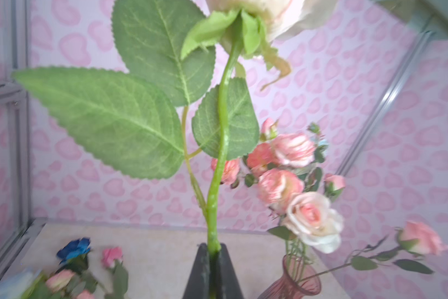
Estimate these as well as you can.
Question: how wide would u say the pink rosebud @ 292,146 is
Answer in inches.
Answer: Something like 2.6 inches.

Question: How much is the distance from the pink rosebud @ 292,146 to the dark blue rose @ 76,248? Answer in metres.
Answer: Roughly 0.591 metres in a straight line.

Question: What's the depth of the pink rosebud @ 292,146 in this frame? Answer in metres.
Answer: I'd estimate 0.294 metres.

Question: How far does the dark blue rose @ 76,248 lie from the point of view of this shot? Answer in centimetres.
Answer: It's roughly 49.6 centimetres from the lens.

